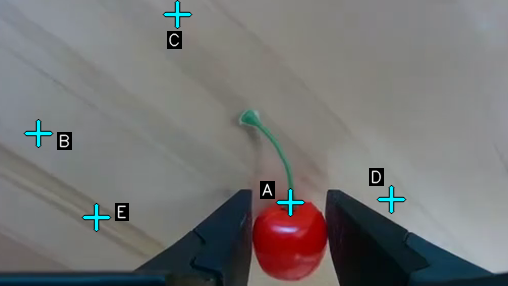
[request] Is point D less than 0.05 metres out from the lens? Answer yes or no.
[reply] No
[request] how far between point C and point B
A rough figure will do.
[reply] Best guess: 0.06 metres.
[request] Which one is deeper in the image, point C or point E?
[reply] It would be point E.
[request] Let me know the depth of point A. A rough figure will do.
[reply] That's 0.11 metres.
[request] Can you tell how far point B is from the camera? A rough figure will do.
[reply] Depth: 0.10 metres.
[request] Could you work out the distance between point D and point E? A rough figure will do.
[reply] Straight line: 0.10 metres.
